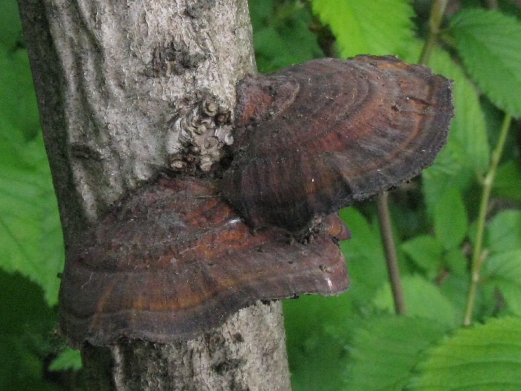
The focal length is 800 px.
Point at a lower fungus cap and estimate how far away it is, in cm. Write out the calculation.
Location: (184, 266)
Opposite edges: (61, 284), (337, 247)
Size in pixels = sqrt((337 - 61)^2 + (284 - 247)^2) = 278 px
Actual size ≈ 10.0 cm
Depth = focal length * actual size / size in pixels = 800 * 10.0 / 278 = 28.8 cm
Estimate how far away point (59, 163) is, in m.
0.314
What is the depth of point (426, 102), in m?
0.305
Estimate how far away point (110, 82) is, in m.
0.296
